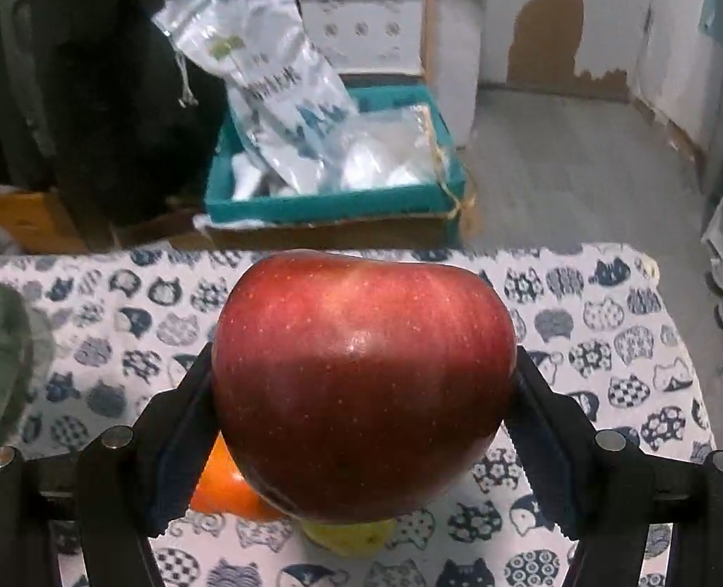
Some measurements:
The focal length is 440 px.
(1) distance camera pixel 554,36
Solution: Around 1.311 m.
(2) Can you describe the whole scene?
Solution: A red apple is held between two black gripper fingers over a white cloth printed with dark cats, with something orange and something yellow partly hidden beneath it. Behind the table, a teal bin holds plastic bags, and a grey floor stretches back to a wall with a brown patch.
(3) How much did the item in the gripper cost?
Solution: The photo can't show its price, so I can't tell.
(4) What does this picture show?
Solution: A black gripper is holding a red apple above a table covered with a cat-patterned cloth.
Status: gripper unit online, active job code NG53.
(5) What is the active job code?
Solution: NG53
